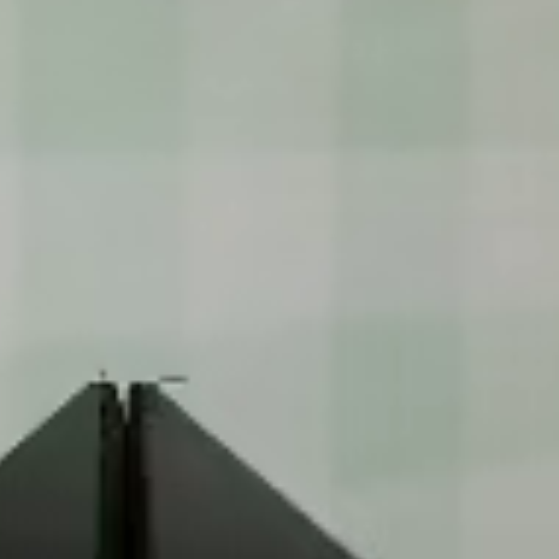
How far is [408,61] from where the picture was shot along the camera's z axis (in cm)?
33.7

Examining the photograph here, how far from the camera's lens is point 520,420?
0.363 metres

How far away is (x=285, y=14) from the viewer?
318 millimetres

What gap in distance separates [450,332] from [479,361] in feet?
0.039

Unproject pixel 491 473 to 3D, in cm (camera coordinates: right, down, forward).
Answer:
(5.2, 4.8, 35.8)

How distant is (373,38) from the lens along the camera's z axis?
0.331 meters

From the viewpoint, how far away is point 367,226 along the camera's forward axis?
0.334m

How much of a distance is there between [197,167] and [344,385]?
2.52 inches

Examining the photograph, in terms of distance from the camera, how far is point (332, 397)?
0.332 metres

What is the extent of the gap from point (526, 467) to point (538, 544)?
0.020 m

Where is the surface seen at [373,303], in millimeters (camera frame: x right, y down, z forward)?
(22, 5, 337)

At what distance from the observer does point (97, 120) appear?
11.64 inches

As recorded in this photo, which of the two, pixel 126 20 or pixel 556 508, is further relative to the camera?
pixel 556 508

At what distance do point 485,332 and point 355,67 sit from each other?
7.5 cm

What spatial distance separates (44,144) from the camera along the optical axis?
0.951ft

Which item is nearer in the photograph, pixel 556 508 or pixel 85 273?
pixel 85 273

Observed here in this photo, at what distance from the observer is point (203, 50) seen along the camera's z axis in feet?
1.010

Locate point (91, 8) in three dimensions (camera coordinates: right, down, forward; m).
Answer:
(-0.039, -0.057, 0.293)

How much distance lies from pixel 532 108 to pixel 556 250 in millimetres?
36

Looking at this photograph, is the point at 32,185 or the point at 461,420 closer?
the point at 32,185

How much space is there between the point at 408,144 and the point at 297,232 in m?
0.037
